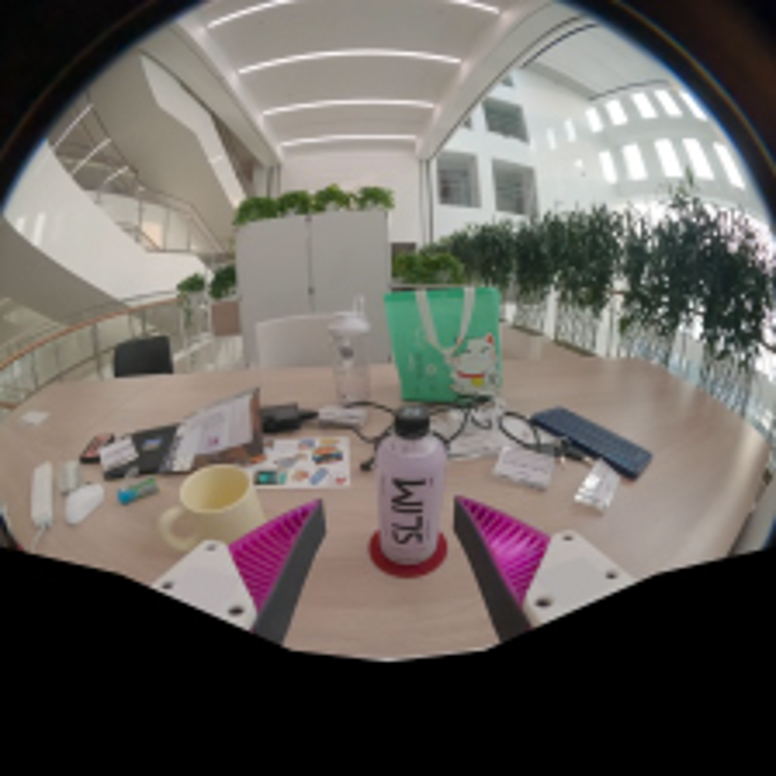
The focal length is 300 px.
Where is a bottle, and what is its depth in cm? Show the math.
Position in the image: (410, 465)
Edges: (379, 485), (441, 485)
Span in the image = 441 − 379 = 62 px
Actual span ≈ 5.6 cm
Distance from the camera = focal length × actual span / span in the image = 300 × 5.6 / 62 = 27.1 cm
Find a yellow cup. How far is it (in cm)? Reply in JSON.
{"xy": [223, 510], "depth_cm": 25.2}
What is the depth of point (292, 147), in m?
5.459
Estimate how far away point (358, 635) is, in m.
0.201
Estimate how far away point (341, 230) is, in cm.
258.6
